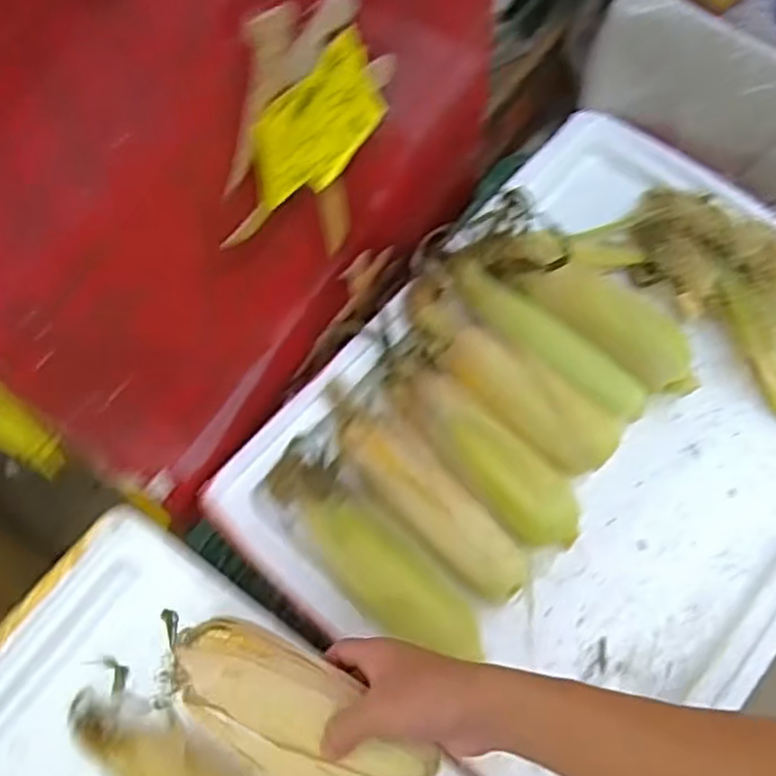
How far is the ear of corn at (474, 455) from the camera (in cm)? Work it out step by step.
Opposite edges: (394, 382), (576, 538)
True size ≈ 21.6 cm
Apparent size = √((576 - 394)² + (538 - 382)²) = 240 px
Focal length ≈ 720 px
Depth = focal length × true size / apparent size = 720 × 21.6 / 240 = 64.8 cm
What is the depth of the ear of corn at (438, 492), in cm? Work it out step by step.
Opposite edges: (326, 389), (514, 593)
True size ≈ 24.2 cm
Apparent size = √((514 - 326)² + (593 - 389)²) = 277 px
Depth = focal length × true size / apparent size = 720 × 24.2 / 277 = 62.9 cm
